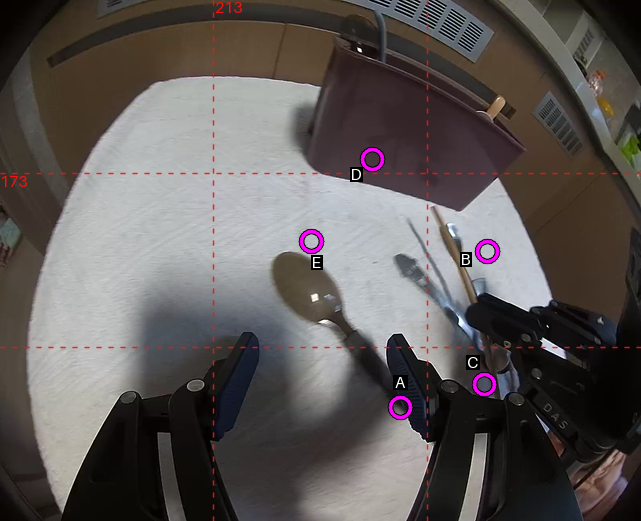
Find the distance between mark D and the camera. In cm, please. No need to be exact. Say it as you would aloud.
Eighteen centimetres

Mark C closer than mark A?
No

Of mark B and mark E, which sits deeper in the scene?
Mark B

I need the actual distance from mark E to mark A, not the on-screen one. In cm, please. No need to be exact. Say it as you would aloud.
Twelve centimetres

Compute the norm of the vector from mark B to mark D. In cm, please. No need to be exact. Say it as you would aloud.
Sixteen centimetres

